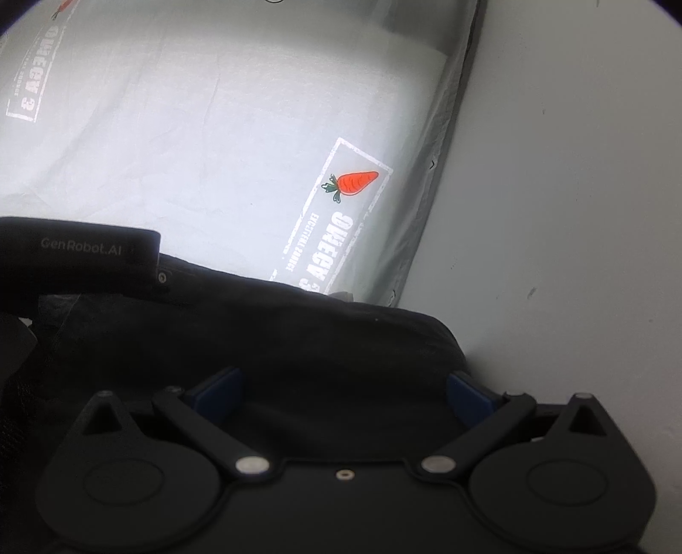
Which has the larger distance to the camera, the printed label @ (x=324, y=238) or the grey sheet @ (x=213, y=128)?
printed label
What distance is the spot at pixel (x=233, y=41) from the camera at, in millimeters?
250
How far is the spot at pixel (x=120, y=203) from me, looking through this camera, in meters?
0.316
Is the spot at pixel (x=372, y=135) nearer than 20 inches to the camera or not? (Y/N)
Y
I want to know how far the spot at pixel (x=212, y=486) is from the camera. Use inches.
1.9
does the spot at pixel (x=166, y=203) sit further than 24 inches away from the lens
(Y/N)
N
